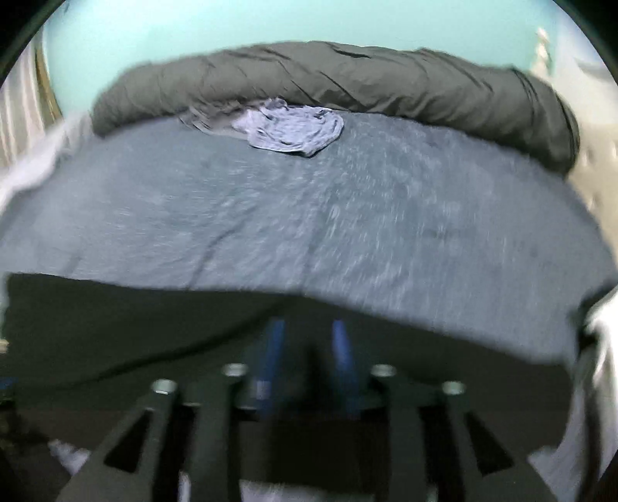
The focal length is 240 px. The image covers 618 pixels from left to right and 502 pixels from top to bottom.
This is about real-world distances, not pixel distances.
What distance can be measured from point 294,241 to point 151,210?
0.727 feet

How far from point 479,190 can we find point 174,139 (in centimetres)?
63.2

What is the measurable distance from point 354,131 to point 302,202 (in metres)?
0.259

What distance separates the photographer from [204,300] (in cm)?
18.8

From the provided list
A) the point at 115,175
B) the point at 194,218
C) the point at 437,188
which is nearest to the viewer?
the point at 194,218

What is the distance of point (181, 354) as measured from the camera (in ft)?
0.492

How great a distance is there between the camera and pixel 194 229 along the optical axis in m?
0.255

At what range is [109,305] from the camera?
170 millimetres

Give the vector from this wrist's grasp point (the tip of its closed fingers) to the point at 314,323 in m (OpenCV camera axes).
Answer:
(0.005, 0.010, 0.052)

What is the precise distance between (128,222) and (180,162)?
15.9 cm

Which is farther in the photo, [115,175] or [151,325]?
[115,175]

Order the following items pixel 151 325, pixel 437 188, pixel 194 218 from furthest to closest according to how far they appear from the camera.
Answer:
pixel 437 188, pixel 194 218, pixel 151 325

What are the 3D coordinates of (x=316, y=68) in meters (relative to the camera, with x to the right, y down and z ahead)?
(0.022, -0.489, 0.440)

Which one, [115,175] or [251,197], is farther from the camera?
[115,175]

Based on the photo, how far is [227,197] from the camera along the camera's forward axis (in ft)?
0.957

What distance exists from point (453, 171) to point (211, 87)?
0.621m

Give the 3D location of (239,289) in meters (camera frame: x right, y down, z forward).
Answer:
(-0.062, 0.023, 0.208)

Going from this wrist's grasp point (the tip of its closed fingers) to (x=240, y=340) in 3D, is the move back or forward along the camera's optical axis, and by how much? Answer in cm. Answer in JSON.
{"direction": "forward", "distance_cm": 3.7}

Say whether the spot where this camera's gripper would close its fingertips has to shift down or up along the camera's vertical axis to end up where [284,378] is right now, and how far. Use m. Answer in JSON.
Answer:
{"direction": "down", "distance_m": 0.039}

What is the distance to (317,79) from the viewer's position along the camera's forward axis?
442 millimetres

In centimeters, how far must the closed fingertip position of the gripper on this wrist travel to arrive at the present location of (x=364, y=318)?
7.6

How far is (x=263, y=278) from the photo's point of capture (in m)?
0.216

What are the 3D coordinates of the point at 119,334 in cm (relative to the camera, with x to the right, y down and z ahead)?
(-16.7, 6.3, 15.4)

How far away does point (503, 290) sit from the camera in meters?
0.201

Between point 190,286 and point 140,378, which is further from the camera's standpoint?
point 190,286

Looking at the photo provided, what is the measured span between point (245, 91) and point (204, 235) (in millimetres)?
465

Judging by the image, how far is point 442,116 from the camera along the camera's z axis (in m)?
0.425
